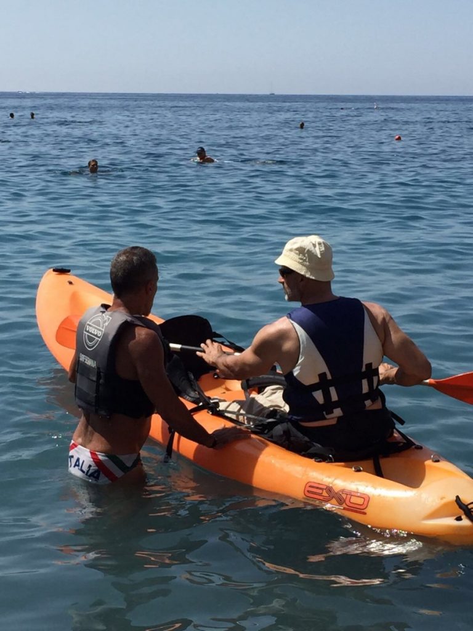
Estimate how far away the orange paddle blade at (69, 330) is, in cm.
608.2
